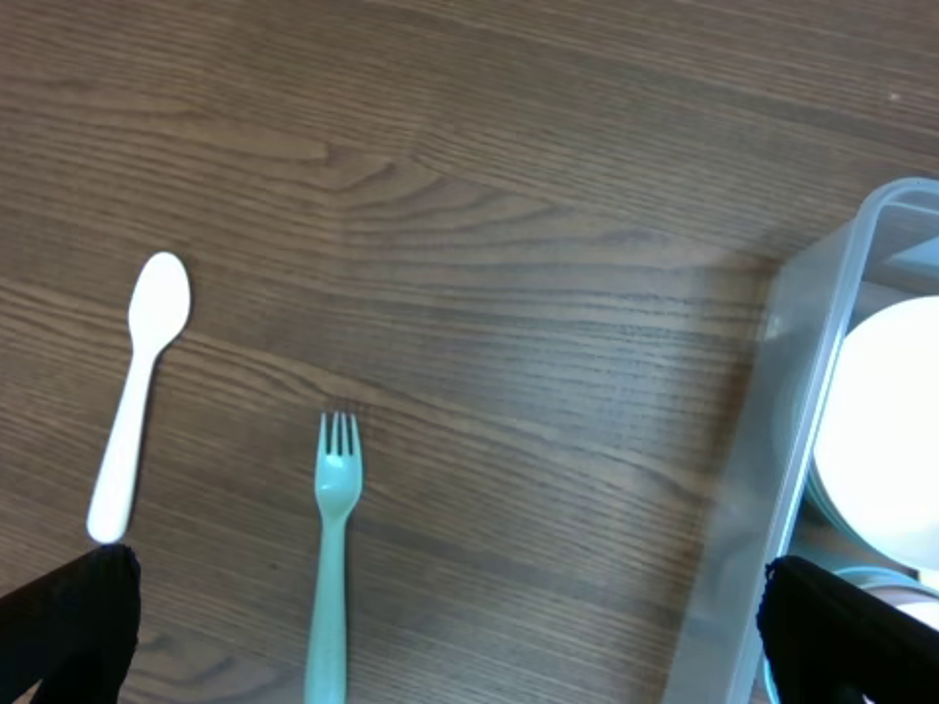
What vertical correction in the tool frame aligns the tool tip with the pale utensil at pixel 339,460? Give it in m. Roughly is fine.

Down 0.13 metres

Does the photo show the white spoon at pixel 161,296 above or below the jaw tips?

Above

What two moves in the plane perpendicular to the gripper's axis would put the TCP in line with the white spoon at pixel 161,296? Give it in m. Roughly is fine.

Left 0.16 metres; down 0.05 metres

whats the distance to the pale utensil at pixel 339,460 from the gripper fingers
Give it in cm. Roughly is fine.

25 centimetres

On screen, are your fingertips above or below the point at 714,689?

Above

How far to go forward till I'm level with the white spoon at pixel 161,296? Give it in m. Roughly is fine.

0.25 metres

